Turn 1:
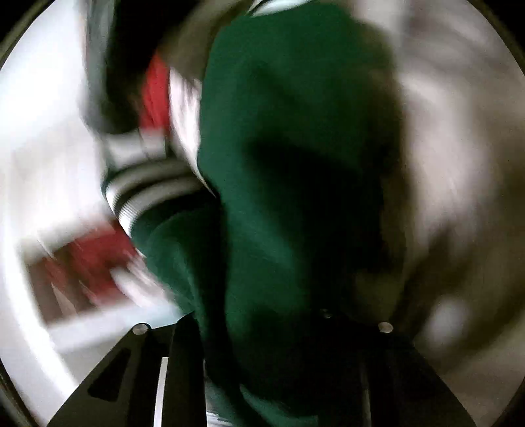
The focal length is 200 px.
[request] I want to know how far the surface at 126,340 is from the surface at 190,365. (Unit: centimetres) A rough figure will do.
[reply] 3
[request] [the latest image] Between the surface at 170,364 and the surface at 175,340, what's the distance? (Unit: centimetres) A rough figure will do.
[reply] 1
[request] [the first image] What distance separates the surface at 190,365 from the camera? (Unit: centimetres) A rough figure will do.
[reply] 5
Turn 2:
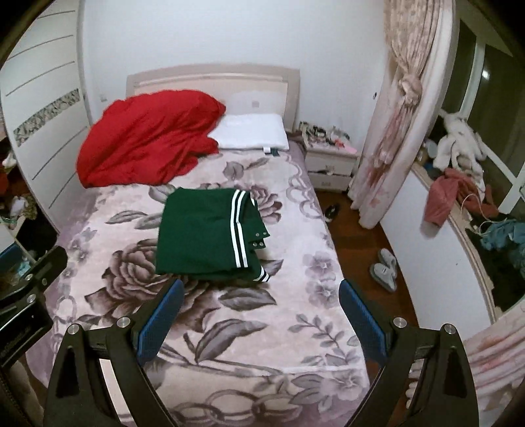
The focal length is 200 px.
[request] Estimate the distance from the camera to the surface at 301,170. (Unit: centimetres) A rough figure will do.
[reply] 117
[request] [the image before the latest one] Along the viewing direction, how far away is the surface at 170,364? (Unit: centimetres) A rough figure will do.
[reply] 5
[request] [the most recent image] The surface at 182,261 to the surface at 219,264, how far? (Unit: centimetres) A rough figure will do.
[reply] 12
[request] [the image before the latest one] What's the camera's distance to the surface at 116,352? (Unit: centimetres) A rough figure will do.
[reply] 5
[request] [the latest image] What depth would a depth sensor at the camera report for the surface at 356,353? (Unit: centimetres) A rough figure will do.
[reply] 55
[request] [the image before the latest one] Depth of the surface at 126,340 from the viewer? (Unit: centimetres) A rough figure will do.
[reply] 6
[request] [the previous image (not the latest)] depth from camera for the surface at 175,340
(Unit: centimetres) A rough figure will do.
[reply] 6
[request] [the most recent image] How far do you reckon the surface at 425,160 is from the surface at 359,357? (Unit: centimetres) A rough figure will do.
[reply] 120
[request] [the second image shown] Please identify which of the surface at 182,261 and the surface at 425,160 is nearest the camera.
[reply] surface at 182,261
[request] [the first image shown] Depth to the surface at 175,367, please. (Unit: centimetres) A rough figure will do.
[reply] 5
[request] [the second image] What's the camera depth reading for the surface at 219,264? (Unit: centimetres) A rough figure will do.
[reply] 61
